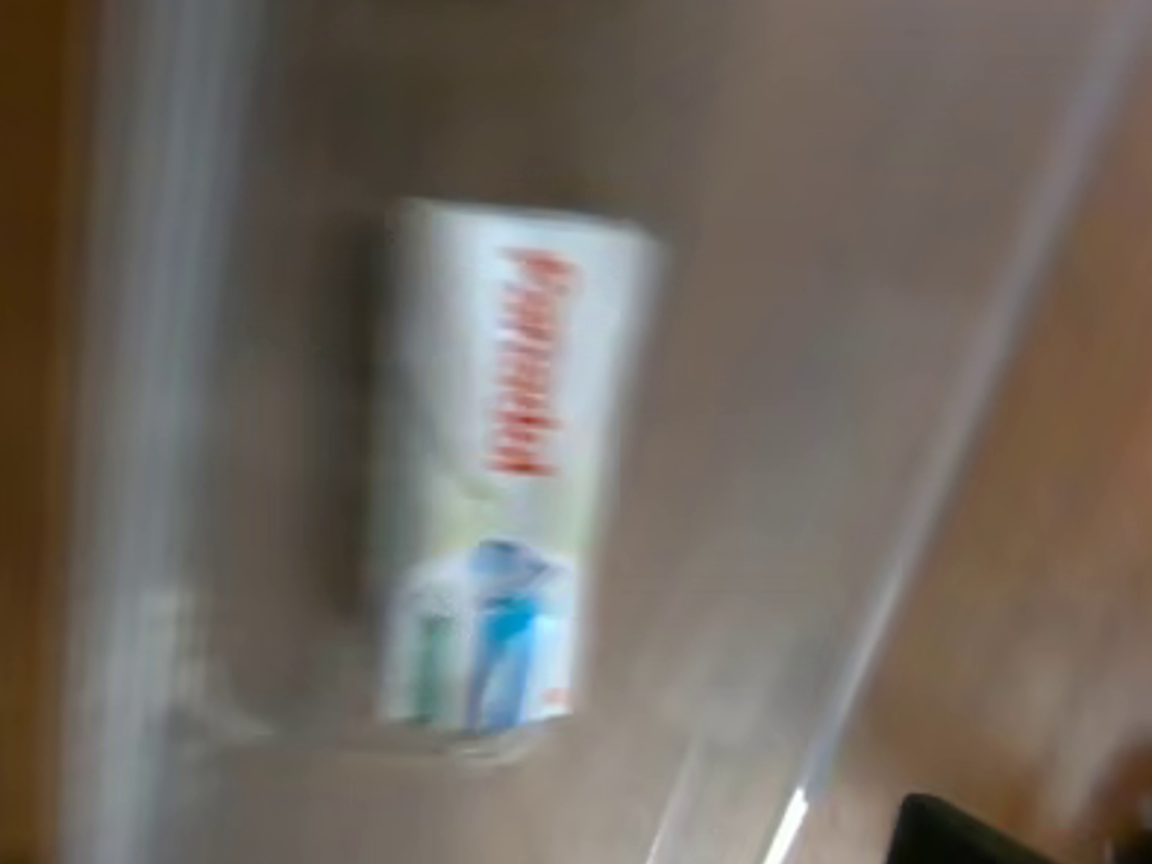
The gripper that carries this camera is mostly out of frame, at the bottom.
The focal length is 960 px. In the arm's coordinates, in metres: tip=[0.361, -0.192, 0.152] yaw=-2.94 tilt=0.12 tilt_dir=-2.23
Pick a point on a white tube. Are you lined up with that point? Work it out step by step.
White tube: pixel (521, 280)
Where the gripper would land: (373, 416)
Offset right in the picture: about 0.031 m
Offset up in the picture: about 0.038 m
Picture right, in the arm's axes = (cos(yaw), sin(yaw)) = (cos(-2.94), sin(-2.94)) = (-0.980, -0.200)
Picture up, in the arm's axes = (-sin(yaw), cos(yaw)) = (0.200, -0.980)
Move = offset right * picture right + offset up * picture up = 0.031 * (-0.980, -0.200) + 0.038 * (0.200, -0.980) = (-0.023, -0.043) m
Target = tip + move = (0.361, -0.192) + (-0.023, -0.043) = (0.338, -0.235) m
Length of the move = sqrt((-0.023)^2 + (-0.043)^2) = 0.049 m
Lined up (within 0.02 m)? 0.049 >= 0.02, so no
